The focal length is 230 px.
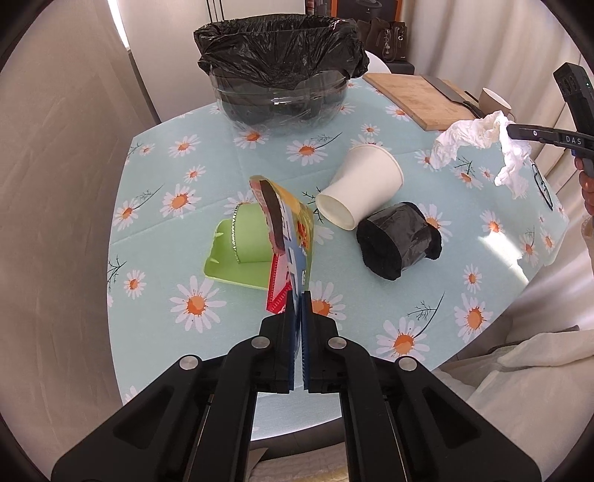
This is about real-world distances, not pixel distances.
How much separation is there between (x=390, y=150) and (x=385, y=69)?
391mm

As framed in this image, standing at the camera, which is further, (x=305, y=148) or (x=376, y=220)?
(x=305, y=148)

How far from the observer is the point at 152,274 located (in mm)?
246

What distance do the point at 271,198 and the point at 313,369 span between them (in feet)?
0.29

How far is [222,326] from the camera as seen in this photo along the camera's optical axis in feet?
0.72

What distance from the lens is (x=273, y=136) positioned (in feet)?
1.14

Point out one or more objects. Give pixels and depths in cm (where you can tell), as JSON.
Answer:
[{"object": "paper cup", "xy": [358, 185], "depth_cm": 22.7}, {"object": "colourful wrapper", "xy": [288, 237]}]

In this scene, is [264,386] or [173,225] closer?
[264,386]

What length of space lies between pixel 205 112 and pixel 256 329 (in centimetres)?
44.8

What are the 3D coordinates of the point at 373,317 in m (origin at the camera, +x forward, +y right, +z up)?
(0.217, 0.079, -0.079)

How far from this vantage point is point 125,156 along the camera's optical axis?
67.3cm

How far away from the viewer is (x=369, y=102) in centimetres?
40.4

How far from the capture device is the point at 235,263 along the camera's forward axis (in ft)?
0.79

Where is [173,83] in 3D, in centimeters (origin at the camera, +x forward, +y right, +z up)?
(95.9, -72.2, 92.0)

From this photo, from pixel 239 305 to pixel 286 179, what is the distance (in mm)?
176

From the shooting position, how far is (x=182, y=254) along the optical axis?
25.9 cm

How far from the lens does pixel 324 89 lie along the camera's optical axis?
276 mm

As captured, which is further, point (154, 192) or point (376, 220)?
point (154, 192)
